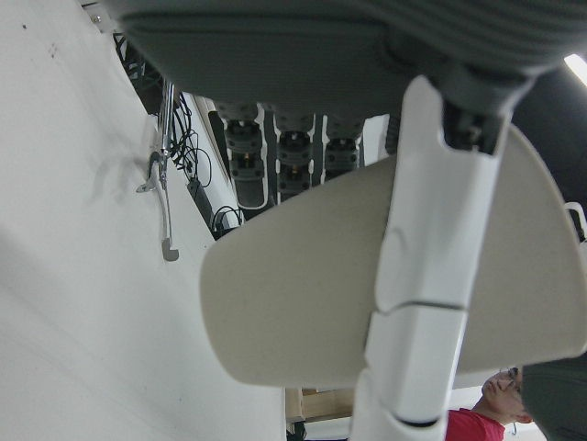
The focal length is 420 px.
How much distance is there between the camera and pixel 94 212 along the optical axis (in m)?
0.44

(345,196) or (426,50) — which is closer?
(426,50)

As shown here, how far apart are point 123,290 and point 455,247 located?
1.500ft

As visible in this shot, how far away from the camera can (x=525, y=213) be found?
0.321ft

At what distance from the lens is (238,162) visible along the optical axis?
7.50 inches

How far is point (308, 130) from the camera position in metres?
0.17

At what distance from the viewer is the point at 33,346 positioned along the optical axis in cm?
32.8

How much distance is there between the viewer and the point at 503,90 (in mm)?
69

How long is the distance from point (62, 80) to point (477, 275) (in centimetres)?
45.4

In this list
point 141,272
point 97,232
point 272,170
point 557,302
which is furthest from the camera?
point 141,272

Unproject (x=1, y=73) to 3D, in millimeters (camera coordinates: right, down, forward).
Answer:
(-239, -118, 343)

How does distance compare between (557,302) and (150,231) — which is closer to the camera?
(557,302)

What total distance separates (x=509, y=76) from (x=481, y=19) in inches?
0.48

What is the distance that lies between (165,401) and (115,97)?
385 millimetres

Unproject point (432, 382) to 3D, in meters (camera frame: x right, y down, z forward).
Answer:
(0.029, 0.035, 0.090)

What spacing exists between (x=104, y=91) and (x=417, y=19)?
20.65 inches

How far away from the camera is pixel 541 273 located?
0.10 meters

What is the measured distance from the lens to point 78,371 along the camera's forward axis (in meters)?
0.38

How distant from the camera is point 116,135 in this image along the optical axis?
52.2cm

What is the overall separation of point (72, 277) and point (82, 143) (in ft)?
0.47

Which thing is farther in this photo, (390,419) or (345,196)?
(345,196)

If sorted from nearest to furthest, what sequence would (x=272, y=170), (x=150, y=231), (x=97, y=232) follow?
(x=272, y=170), (x=97, y=232), (x=150, y=231)

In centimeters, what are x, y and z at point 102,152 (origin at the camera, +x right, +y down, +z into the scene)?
(-21.8, -7.4, 48.1)
